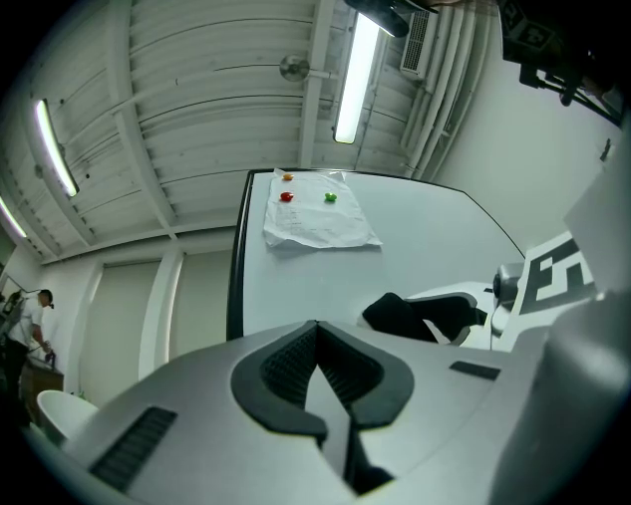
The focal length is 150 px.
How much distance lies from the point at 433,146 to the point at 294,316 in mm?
2109

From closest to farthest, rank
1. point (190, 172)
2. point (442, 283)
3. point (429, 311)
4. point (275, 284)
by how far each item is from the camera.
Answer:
1. point (429, 311)
2. point (275, 284)
3. point (442, 283)
4. point (190, 172)

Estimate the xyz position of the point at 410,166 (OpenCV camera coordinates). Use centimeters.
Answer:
(105.6, -95.5, 137.6)

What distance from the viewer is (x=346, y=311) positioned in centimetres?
18.8

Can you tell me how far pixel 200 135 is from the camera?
99.1cm

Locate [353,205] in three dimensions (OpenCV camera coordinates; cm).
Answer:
(9.0, -11.1, 34.1)

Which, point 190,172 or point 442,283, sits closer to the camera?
point 442,283

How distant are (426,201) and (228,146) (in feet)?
5.509

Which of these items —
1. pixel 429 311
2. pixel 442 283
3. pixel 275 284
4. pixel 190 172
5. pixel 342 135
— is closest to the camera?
pixel 429 311

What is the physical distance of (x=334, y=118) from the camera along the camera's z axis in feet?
3.884

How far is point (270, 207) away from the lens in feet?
0.989

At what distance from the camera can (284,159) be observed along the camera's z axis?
144.8 centimetres

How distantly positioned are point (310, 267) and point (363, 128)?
71.27 inches

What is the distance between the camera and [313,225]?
279 mm

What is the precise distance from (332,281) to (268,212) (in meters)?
0.188

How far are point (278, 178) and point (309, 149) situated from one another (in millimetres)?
1123

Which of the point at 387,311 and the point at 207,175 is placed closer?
the point at 387,311

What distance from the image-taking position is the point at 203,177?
1326 millimetres

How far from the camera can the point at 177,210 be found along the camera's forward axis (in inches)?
58.70

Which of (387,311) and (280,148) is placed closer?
(387,311)

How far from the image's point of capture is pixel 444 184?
4.773ft

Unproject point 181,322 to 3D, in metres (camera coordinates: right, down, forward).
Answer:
(-1.422, 0.751, 1.206)

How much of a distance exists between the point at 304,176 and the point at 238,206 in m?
1.662
